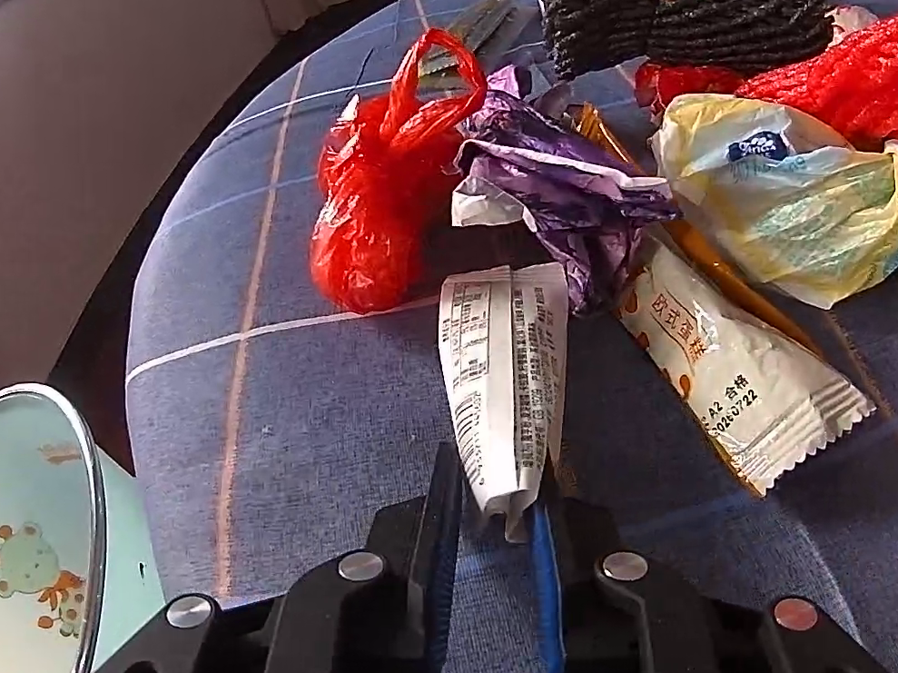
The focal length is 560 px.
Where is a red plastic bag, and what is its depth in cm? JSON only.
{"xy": [381, 190], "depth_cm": 16.3}
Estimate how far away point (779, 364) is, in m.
0.117
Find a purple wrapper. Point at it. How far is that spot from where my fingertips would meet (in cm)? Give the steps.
Where the fingertips would meet: pixel (489, 469), depth: about 13.1 cm
Purple wrapper: pixel (563, 190), depth: about 14.0 cm
Ahead = object depth - fingertip depth = 14.0 - 13.1 = 0.9 cm
Right of the fingertips: about 1.9 cm
Down from the fingertips: about -6.9 cm
Distance = sqrt(ahead^2 + right^2 + down^2) = sqrt(0.9^2 + 1.9^2 + (-6.9)^2) = 7.2 cm
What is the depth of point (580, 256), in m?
0.151
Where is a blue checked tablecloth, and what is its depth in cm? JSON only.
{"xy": [327, 453], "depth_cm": 14.2}
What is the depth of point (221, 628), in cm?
6.4
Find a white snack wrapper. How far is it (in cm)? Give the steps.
Location: (506, 362)
Edge pixels: (448, 400), (565, 400)
Span in pixels = 565 - 448 = 117 px
Physical span: about 2.5 cm
Distance = focal length * physical span / span in pixels = 560 * 2.5 / 117 = 12.0 cm
